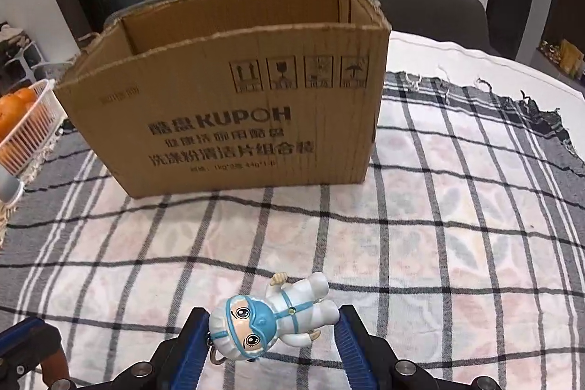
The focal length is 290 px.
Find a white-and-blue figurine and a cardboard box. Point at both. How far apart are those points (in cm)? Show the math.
White-and-blue figurine: pixel (247, 325), depth ≈ 10.3 cm
Cardboard box: pixel (255, 83), depth ≈ 15.8 cm
Offset in the image plane ≈ 12.6 cm
Depth offset = 15.8 - 10.3 = 5.5 cm
Total distance = √(offset in the image plane² + depth offset²) = √(12.6² + 5.5²) = 13.7 cm
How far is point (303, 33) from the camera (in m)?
0.126
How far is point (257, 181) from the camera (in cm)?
25.0
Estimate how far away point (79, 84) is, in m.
0.144
